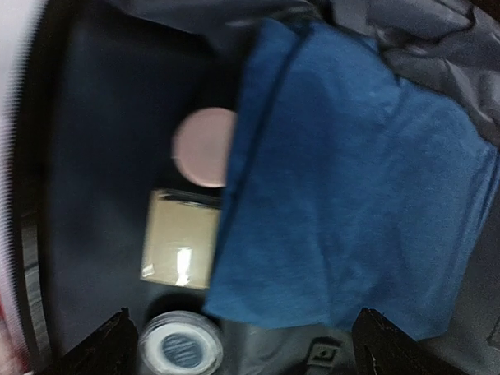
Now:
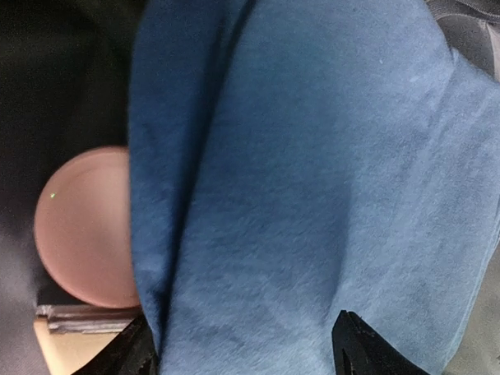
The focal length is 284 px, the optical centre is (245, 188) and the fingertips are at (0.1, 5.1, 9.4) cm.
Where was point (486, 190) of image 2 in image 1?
[439, 166]
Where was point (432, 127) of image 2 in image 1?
[390, 123]
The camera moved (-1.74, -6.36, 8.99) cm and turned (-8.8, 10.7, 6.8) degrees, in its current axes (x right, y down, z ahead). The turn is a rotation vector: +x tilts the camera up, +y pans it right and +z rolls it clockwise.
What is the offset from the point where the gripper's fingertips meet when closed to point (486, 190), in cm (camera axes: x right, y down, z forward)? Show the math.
In image 1: (439, 166)
Lens distortion: too large to triangulate
Depth ≈ 12.9 cm
Right of the camera ≈ 14.7 cm
Down from the camera ≈ 0.1 cm
Offset = (right, down, depth) − fingertips = (14.7, 0.1, 12.9) − (0.1, 5.1, 9.4) = (14.6, -5.0, 3.5) cm
Is that point where the fingertips would close? no
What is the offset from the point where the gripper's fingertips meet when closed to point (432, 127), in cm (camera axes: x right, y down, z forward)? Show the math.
In image 1: (390, 123)
Lens distortion: noticeable, but triangulation still works here
Without the rotation = (390, 123) rotated by (8.8, -10.7, -6.8) degrees = (323, 68)
Parallax in x = 323 − 432 = -109 px
Pixels from centre = 323 − 245 = 78 px
Depth = (focal length × move right − pixels from centre × move ahead) / parallax = (284 × (-1.74) − 78 × 8.99) / (-109) = (-494.16 − 701.22) / (-109) = -1195.38 / (-109) = 11.0 cm
Right of the camera ≈ 8.7 cm
Down from the camera ≈ -2.8 cm
Offset = (right, down, depth) − fingertips = (8.7, -2.8, 11.0) − (0.1, 5.1, 9.4) = (8.6, -7.9, 1.6) cm
Is that point where the fingertips would close? no
